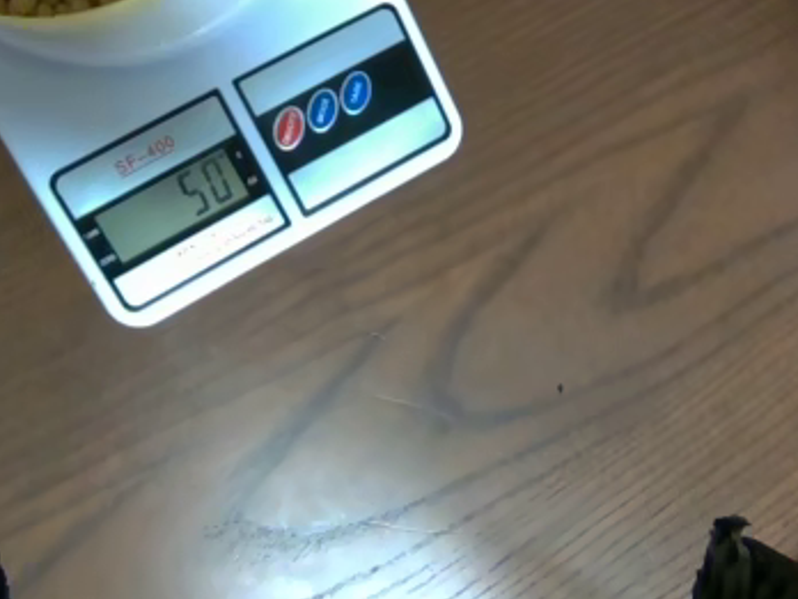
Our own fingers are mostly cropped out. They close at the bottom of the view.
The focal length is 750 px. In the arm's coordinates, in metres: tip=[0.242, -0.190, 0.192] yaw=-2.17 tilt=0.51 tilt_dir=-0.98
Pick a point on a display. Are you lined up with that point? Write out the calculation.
Display: pixel (193, 196)
Going straight down, the gripper lands at: (247, 408)
Error right in the image ≈ -0.022 m
Error up in the image ≈ 0.078 m
Image right, in the arm's axes = (cos(yaw), sin(yaw)) = (cos(-2.17), sin(-2.17)) = (-0.564, -0.826)
Image up, in the arm's axes = (-sin(yaw), cos(yaw)) = (0.826, -0.564)
Move = error right × image right + error up × image up = -0.022 × (-0.564, -0.826) + 0.078 × (0.826, -0.564) = (0.077, -0.026) m
Goal = tip + move = (0.242, -0.190) + (0.077, -0.026) = (0.319, -0.216) m
Distance to move = √(0.077² + (-0.026)²) = 0.081 m
Lined up (within 0.02 m)? 0.081 ≥ 0.02, so no
